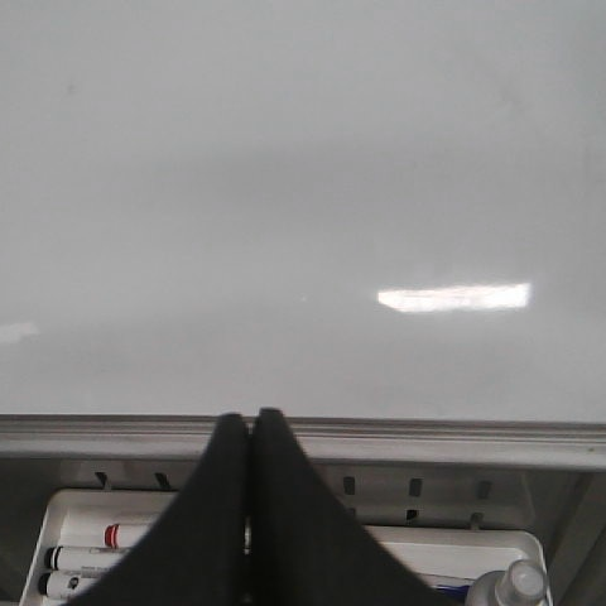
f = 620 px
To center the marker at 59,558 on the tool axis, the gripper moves 12 centimeters left and 23 centimeters down.
